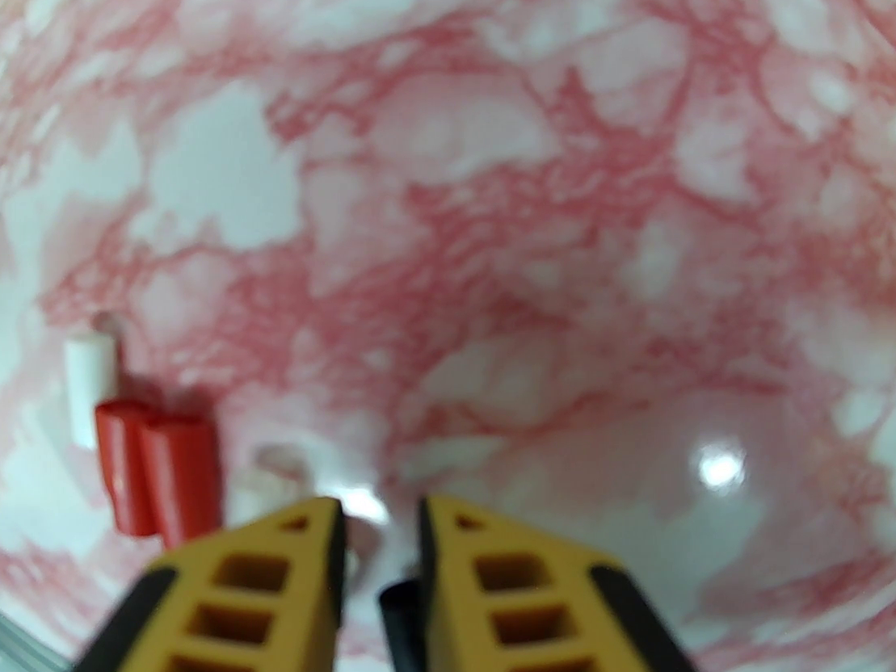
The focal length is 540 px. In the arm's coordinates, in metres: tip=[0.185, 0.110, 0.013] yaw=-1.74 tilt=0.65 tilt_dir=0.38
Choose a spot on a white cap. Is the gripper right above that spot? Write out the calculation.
White cap: at (90, 384)
Going straight down, the gripper lands at: (423, 495)
Gap right in the picture ≈ -0.089 m
Gap up in the picture ≈ 0.017 m
Picture right, in the arm's axes = (cos(yaw), sin(yaw)) = (cos(-1.74), sin(-1.74)) = (-0.168, -0.986)
Picture up, in the arm's axes = (-sin(yaw), cos(yaw)) = (0.986, -0.168)
Move = gap right × picture right + gap up × picture up = -0.089 × (-0.168, -0.986) + 0.017 × (0.986, -0.168) = (0.032, 0.085) m
New position = tip + move = (0.185, 0.110) + (0.032, 0.085) = (0.217, 0.195) m
Distance to move = √(0.032² + 0.085²) = 0.091 m
Lined up (within 0.02 m)? 0.091 ≥ 0.02, so no
